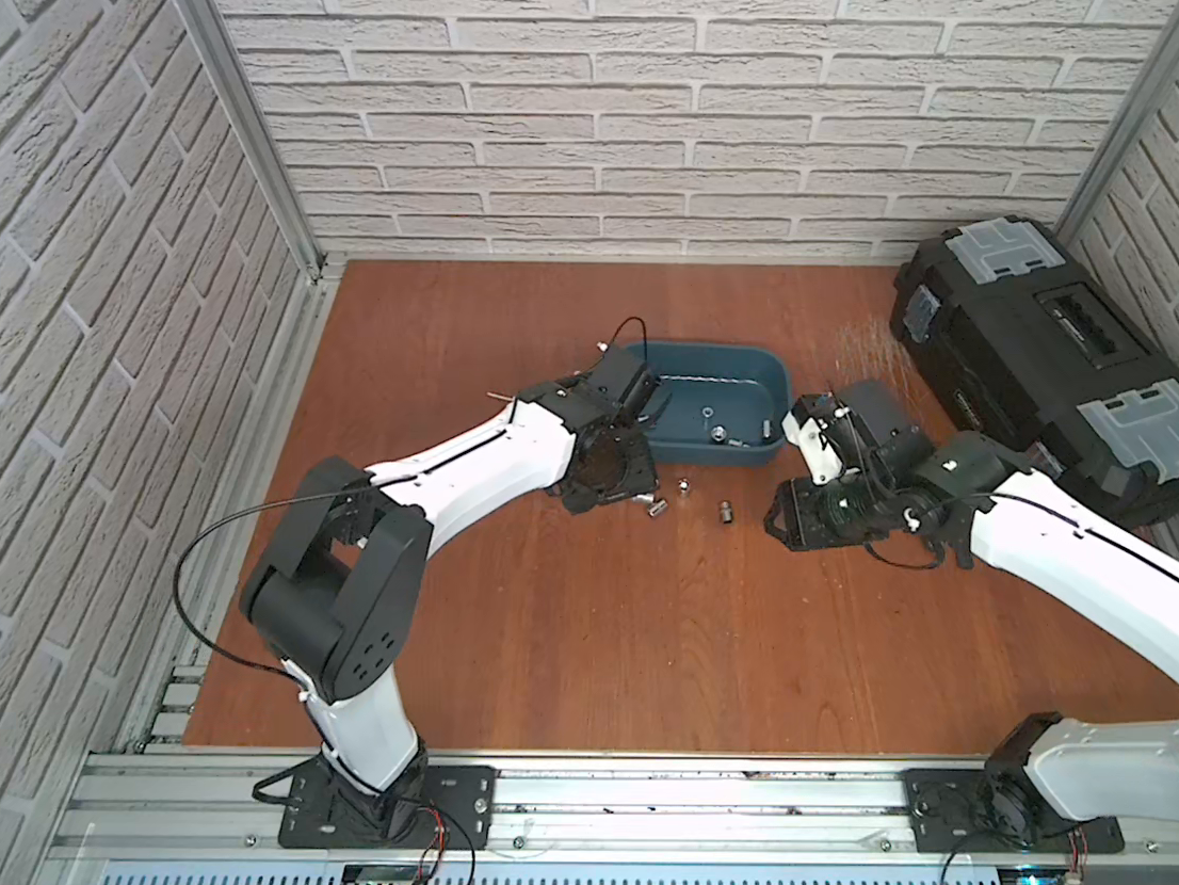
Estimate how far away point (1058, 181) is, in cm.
114.9
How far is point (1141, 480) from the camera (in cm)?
80.0
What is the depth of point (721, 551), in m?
0.931
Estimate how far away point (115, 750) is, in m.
0.825
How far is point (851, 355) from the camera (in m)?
1.118
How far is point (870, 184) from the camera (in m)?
1.165
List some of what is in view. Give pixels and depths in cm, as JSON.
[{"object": "black grey toolbox", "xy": [1011, 337], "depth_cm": 93.0}]
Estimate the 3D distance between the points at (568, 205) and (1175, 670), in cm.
93.7
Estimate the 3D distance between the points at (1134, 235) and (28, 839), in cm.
142.3
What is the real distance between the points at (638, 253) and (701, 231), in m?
0.111
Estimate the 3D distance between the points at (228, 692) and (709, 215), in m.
0.881
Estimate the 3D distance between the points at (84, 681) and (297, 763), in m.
0.245
